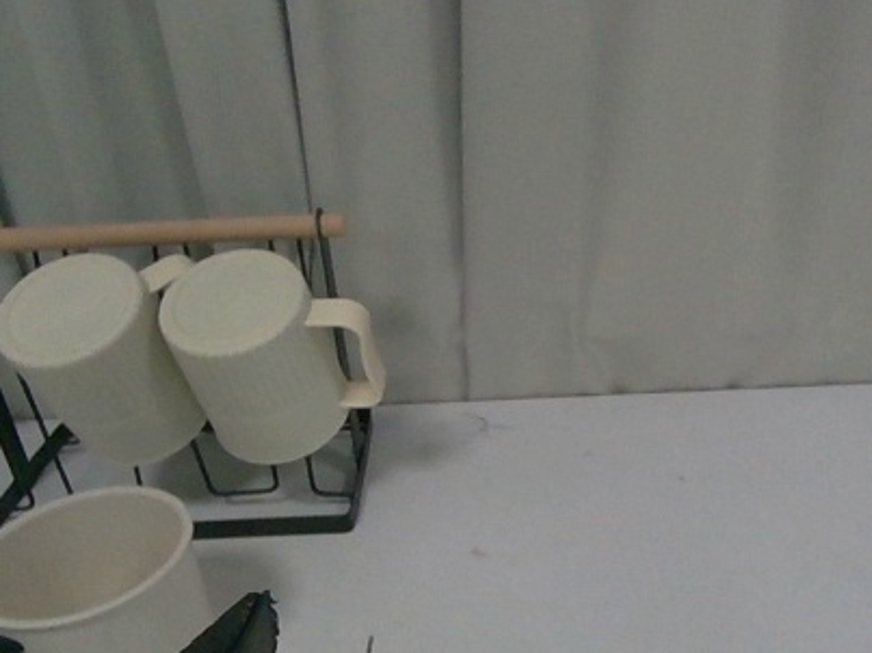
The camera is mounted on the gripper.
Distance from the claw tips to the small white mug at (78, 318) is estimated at 15.8in.
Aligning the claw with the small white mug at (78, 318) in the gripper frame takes 9.0in left and 4.2in down.
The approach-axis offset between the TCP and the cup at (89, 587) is 9.7in.
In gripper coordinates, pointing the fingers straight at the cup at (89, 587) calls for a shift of 8.8in left and 8.8in down.
